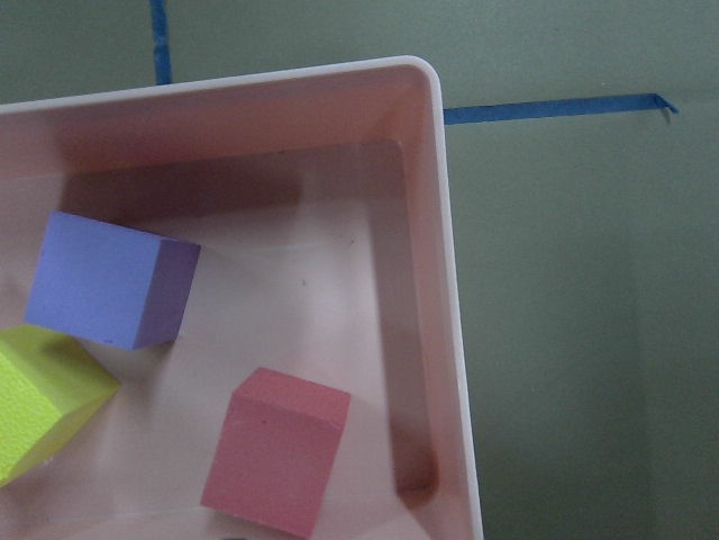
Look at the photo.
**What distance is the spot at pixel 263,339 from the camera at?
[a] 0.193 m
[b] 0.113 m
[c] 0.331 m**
c

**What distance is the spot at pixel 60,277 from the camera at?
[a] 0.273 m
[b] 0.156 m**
a

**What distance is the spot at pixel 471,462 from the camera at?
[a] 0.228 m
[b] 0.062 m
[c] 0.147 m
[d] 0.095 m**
a

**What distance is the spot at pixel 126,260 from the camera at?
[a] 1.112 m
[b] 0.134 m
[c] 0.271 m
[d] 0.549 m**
c

